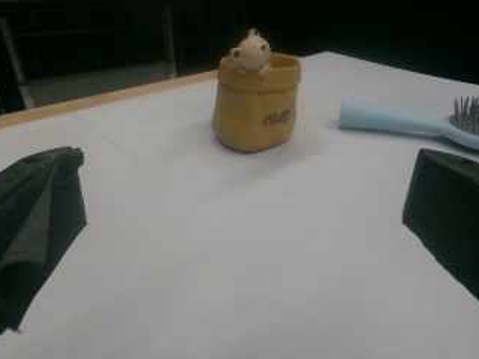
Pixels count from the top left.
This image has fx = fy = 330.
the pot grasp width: 7.3 centimetres.
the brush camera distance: 32.8 centimetres.
